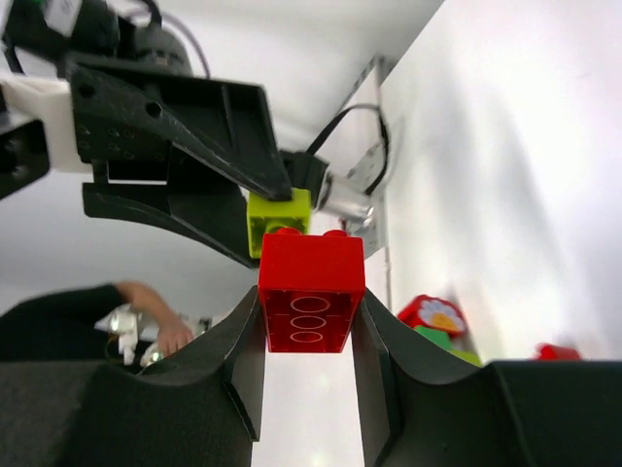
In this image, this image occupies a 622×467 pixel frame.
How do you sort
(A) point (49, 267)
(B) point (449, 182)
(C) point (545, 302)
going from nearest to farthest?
(C) point (545, 302)
(B) point (449, 182)
(A) point (49, 267)

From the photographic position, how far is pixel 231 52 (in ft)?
2.586

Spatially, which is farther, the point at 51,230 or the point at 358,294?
the point at 51,230

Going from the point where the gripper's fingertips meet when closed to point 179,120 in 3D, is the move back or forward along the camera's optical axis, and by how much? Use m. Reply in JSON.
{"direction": "forward", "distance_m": 0.048}

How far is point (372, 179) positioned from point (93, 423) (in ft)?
1.980

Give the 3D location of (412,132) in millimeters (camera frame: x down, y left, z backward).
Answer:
(-157, -140, -567)

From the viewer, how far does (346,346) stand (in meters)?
0.570

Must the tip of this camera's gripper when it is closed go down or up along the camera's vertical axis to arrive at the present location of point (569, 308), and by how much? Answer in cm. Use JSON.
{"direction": "down", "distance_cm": 3.2}

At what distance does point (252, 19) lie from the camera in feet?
2.378

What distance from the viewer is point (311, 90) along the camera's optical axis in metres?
0.864

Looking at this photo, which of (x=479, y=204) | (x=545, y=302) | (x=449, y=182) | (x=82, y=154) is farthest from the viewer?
(x=449, y=182)

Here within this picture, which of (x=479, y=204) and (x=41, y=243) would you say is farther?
(x=41, y=243)

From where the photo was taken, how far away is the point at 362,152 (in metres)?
0.685

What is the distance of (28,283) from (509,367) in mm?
2102

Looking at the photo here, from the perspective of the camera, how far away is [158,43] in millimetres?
272

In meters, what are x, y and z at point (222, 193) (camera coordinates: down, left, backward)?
(-0.031, 0.065, -0.261)

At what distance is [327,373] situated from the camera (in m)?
0.609

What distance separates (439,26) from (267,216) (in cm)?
52.9

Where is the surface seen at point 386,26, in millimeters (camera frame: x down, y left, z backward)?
(-400, -129, -719)

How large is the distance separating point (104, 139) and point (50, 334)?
3.147 feet

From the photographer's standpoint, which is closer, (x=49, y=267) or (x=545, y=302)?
(x=545, y=302)

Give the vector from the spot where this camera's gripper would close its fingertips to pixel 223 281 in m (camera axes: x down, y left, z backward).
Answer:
(0.174, 0.425, -1.574)

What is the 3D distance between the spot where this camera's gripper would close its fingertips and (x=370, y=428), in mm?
58

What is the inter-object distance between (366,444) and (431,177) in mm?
429

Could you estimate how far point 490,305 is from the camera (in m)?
0.356

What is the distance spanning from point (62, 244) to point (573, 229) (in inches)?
64.85

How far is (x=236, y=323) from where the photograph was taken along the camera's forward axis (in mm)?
102
